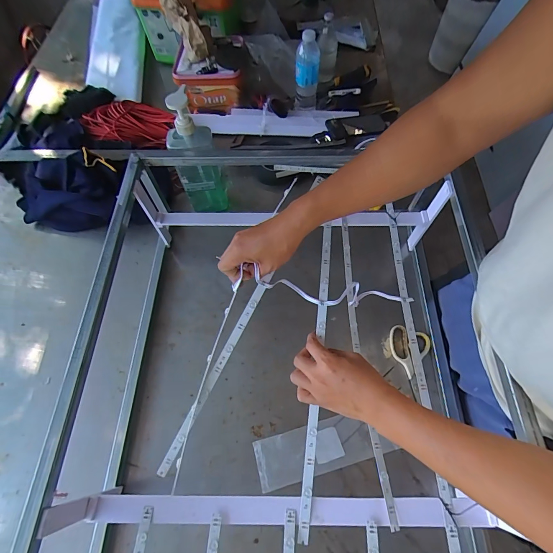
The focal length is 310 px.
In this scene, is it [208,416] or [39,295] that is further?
[39,295]

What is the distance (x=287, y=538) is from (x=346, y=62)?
119.8 cm

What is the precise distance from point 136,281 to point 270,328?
330 millimetres

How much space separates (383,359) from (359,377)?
23.8 centimetres

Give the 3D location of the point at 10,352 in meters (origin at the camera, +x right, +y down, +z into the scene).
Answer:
(-0.543, 0.156, 0.641)

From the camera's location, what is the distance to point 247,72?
0.91 m

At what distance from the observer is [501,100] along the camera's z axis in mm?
290

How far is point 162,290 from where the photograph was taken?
2.298ft

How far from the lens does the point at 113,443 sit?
0.55m

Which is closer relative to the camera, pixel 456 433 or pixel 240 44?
pixel 456 433

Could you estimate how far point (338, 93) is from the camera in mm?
919

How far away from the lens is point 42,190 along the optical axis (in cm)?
75.8

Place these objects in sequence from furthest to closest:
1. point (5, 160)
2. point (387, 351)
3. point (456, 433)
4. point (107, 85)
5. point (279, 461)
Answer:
point (107, 85) → point (5, 160) → point (387, 351) → point (279, 461) → point (456, 433)

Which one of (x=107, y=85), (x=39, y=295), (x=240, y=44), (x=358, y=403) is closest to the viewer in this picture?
(x=358, y=403)

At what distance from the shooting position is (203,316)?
0.66 meters

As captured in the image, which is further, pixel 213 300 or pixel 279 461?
pixel 213 300

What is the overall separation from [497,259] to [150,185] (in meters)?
0.62

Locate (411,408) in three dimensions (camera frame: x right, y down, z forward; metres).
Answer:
(0.160, 0.157, 0.373)

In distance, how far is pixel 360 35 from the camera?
3.629 ft

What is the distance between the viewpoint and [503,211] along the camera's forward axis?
63.87 inches

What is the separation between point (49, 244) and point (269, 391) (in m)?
0.63

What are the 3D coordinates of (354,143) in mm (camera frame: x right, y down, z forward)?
(202, -343, 808)

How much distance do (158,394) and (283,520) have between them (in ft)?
1.03
